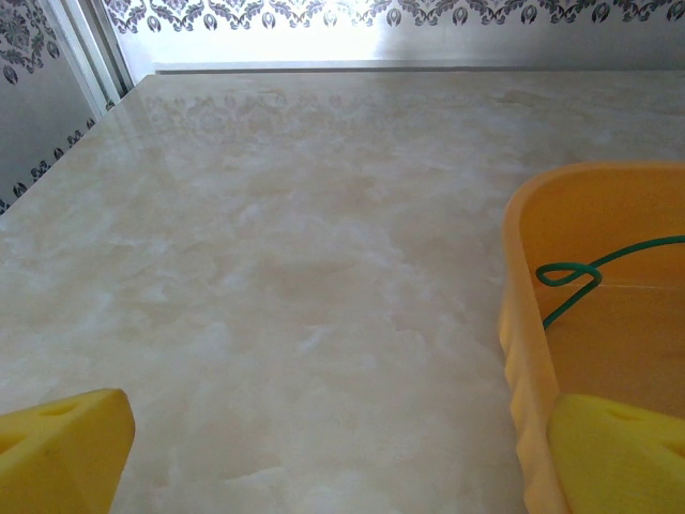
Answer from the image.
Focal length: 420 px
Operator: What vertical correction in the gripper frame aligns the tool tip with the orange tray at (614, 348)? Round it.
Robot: Down 4 centimeters.
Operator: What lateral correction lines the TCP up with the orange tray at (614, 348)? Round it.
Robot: Right 12 centimeters.
